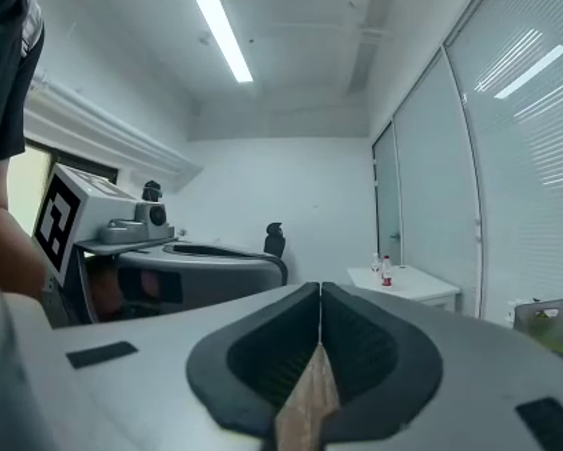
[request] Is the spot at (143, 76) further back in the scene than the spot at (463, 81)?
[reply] Yes.
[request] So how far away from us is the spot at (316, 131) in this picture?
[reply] 2.98 m.
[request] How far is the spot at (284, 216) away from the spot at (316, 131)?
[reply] 1.42 m.
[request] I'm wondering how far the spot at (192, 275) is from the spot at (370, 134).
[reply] 3.37 m.
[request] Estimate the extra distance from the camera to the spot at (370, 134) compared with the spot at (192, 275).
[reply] 2.70 m.
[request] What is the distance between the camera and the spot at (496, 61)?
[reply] 0.46 m.
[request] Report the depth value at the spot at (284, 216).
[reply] 3.08 m.
